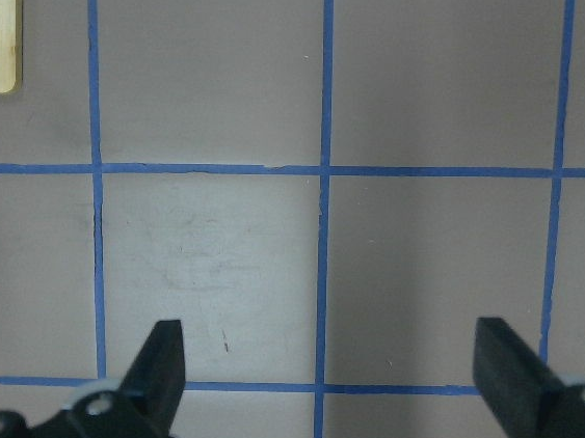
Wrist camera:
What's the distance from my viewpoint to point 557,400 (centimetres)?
10.2 centimetres.

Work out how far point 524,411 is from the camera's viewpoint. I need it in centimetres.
11.0 centimetres.

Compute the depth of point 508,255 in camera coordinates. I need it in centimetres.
51.2 centimetres.

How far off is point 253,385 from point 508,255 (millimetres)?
305 millimetres.

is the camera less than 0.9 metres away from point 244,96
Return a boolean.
True

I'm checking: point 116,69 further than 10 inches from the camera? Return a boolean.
True

